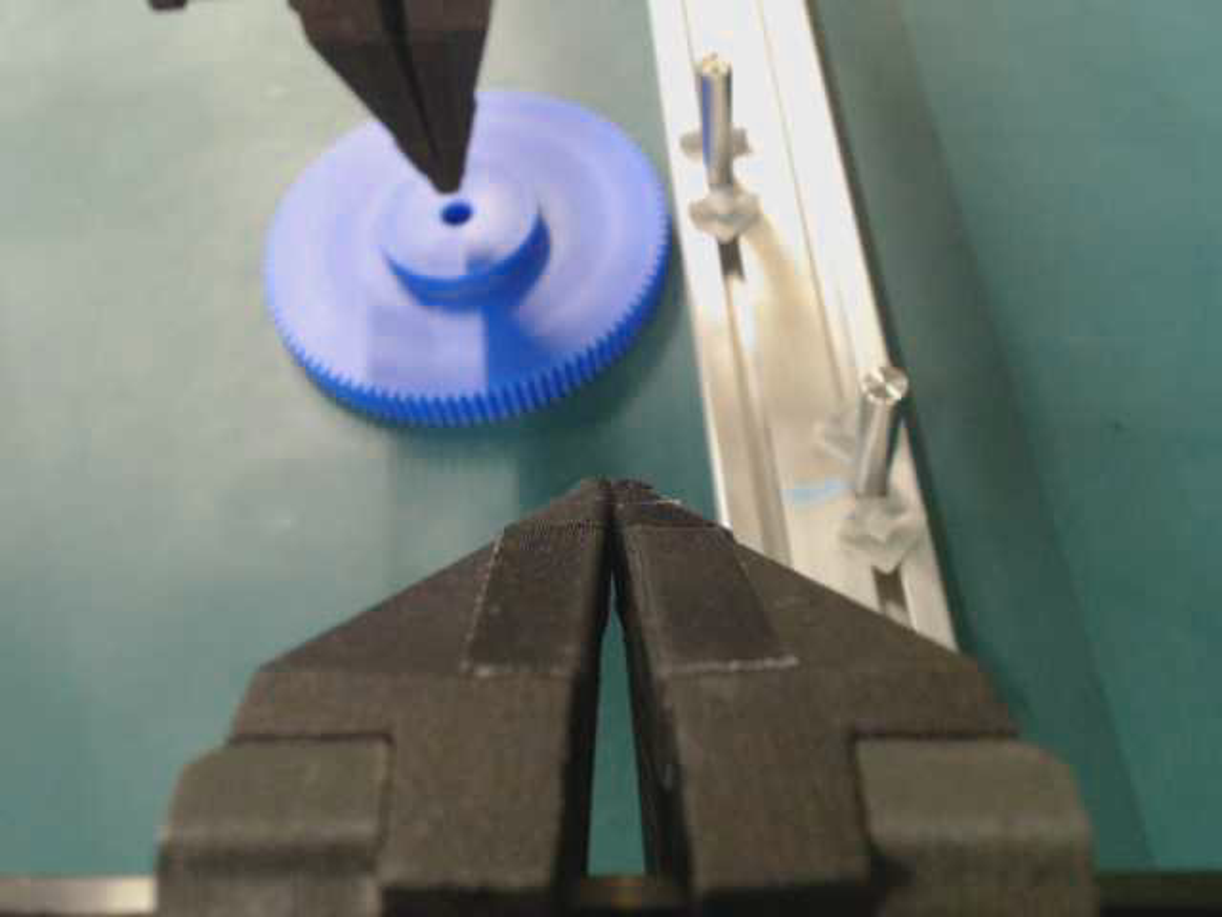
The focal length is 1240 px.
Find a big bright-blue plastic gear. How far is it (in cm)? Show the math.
Pixel: (434, 310)
Edges: (271, 315), (666, 209)
Size in pixels = √((666 - 271)² + (315 - 209)²) = 409 px
Physical size ≈ 13.2 cm
Distance = focal length × physical size / size in pixels = 1240 × 13.2 / 409 = 40.0 cm
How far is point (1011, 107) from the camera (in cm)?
42.6
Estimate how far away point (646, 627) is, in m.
0.105
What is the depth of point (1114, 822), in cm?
30.8
